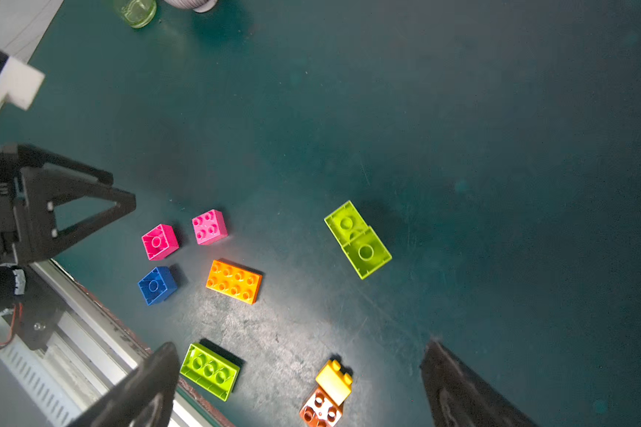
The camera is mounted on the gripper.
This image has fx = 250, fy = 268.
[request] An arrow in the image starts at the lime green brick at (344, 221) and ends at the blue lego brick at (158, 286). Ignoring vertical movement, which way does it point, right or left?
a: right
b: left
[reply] b: left
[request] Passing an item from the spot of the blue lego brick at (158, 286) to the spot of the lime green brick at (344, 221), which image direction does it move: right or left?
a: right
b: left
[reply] a: right
